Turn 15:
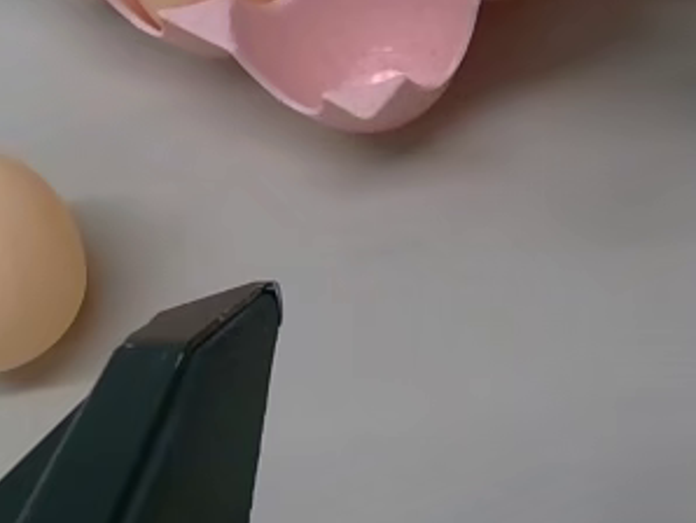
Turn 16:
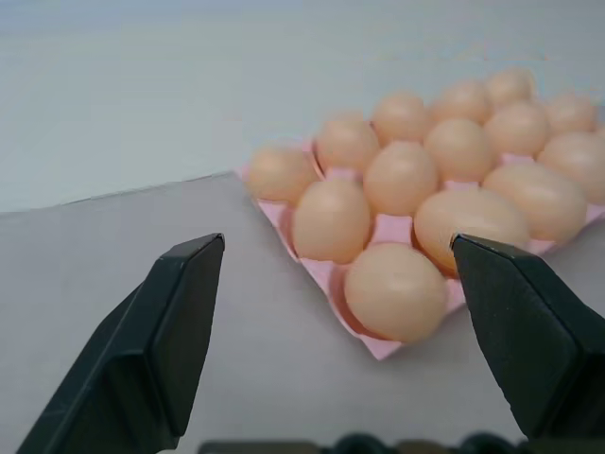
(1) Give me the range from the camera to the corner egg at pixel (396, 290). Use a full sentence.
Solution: The distance between the lens and the corner egg at pixel (396, 290) is 5.9 inches.
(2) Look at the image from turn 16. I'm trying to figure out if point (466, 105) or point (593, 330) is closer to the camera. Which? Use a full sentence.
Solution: Looking at point (466, 105) and point (593, 330), the camera sits closer to point (593, 330).
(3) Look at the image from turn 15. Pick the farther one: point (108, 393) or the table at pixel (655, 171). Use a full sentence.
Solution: Between the table at pixel (655, 171) and point (108, 393), the one that lies farther from the camera is the table at pixel (655, 171).
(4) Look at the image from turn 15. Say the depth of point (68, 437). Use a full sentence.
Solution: From the look of it, point (68, 437) is 2.8 inches from the camera.
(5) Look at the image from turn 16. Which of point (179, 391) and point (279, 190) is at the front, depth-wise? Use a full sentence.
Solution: Comparing point (179, 391) with point (279, 190), the nearer to the camera is point (179, 391).
